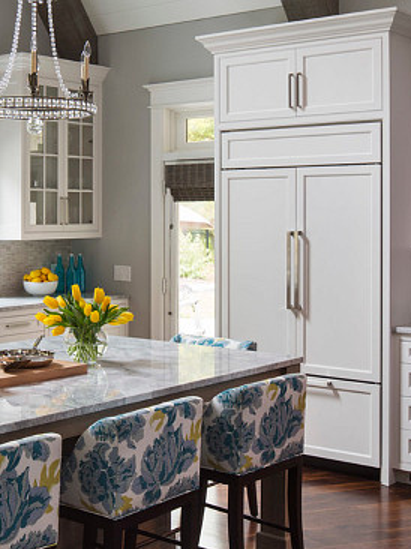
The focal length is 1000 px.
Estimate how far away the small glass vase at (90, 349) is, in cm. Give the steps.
Edge pixels: (64, 347), (108, 347)
Real size: about 18.6 cm
Apparent size = 108 - 64 = 44 px
Distance from the camera = focal length * real size / apparent size = 1000 * 18.6 / 44 = 422.7 cm
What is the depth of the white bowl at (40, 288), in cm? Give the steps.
Edge pixels: (23, 287), (58, 286)
Real size: about 26.3 cm
Apparent size = sqrt((58 - 23)^2 + (287 - 286)^2) = 35 px
Distance from the camera = focal length * real size / apparent size = 1000 * 26.3 / 35 = 751.4 cm
